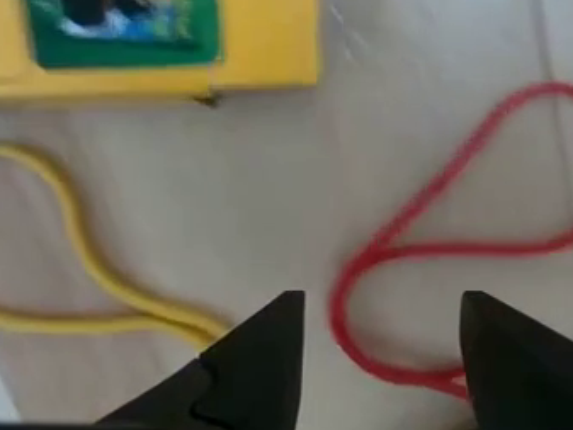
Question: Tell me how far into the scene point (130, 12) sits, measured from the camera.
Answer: 3.7 in from the camera.

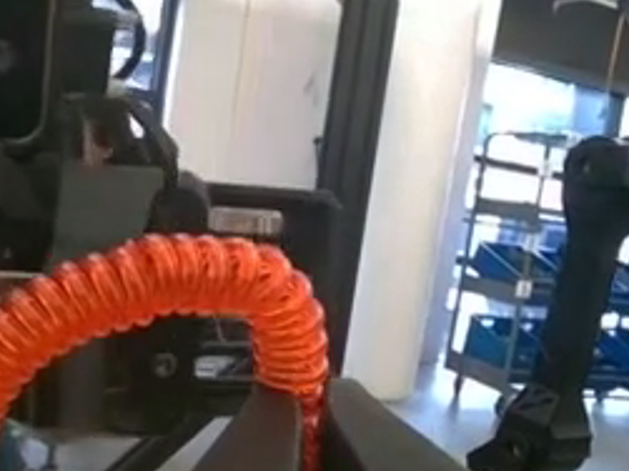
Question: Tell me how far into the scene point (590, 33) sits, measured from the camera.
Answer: 205.8 in from the camera.

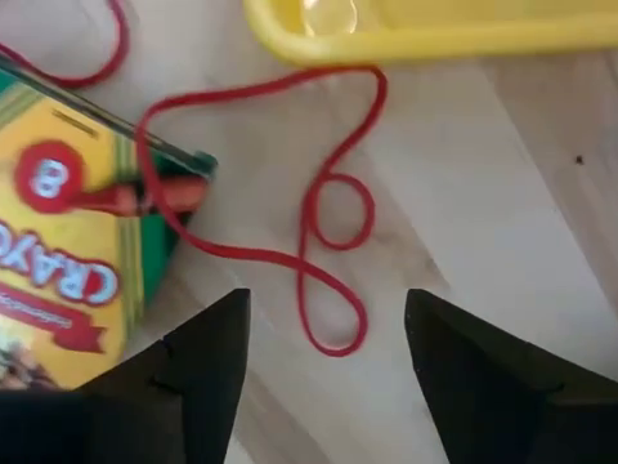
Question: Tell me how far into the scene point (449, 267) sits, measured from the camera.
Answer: 5.4 in from the camera.

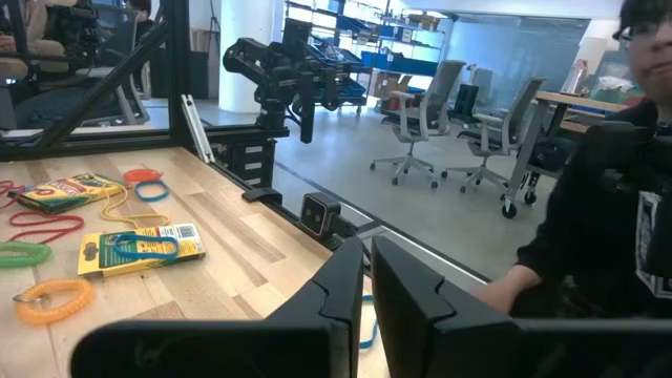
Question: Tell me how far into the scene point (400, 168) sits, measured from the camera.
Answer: 124.1 in from the camera.

